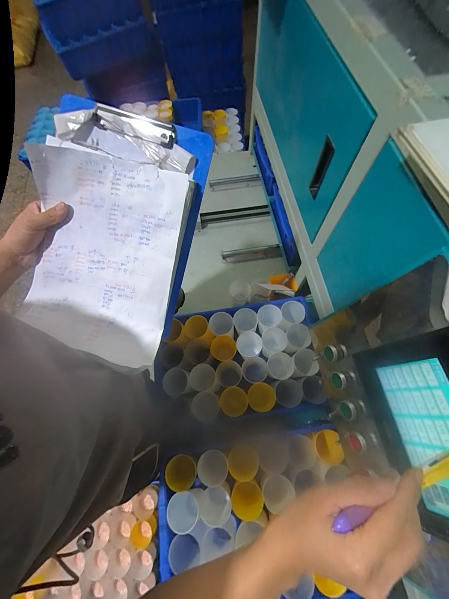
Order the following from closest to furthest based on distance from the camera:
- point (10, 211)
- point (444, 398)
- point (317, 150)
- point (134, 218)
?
point (444, 398), point (134, 218), point (317, 150), point (10, 211)

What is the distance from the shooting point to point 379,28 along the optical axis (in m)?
0.291

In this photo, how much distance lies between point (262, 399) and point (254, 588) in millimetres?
339

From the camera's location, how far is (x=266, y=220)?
0.935 meters

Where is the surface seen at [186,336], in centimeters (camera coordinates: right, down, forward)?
(-9.7, 9.3, 60.6)

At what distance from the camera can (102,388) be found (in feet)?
1.085

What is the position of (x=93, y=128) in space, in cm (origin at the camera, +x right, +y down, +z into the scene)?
(-18.0, -23.4, 32.9)

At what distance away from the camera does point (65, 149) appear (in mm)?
308

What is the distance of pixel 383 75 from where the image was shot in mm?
415

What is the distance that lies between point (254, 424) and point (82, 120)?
0.622 m

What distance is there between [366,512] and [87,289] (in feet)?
1.382

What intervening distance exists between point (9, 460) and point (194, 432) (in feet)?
1.356

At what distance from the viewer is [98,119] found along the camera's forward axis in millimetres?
322

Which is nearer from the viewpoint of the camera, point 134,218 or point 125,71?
point 134,218

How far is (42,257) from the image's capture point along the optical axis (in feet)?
1.210

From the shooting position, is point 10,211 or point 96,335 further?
point 10,211

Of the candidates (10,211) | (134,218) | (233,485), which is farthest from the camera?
(10,211)

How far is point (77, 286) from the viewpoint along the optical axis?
37.5 cm

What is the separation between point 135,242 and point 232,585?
0.393 m

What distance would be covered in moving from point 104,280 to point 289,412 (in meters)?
0.472

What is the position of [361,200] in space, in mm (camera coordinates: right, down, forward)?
(221, -160, 385)

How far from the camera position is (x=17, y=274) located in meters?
0.366

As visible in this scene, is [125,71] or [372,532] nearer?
[372,532]
